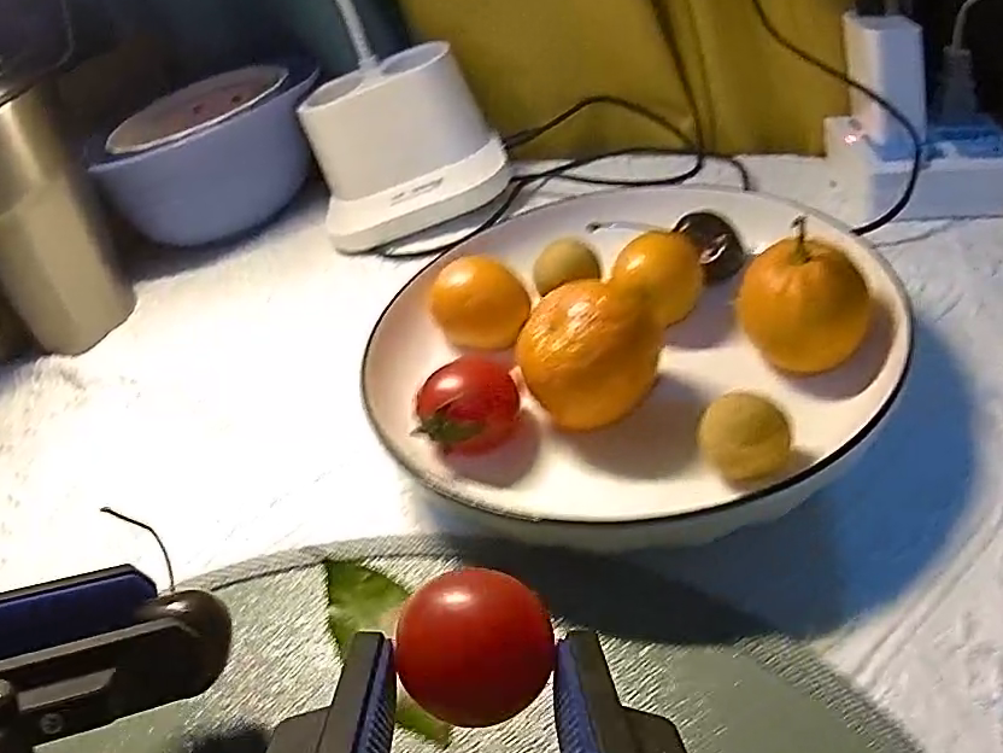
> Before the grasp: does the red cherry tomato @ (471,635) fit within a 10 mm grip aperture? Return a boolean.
False
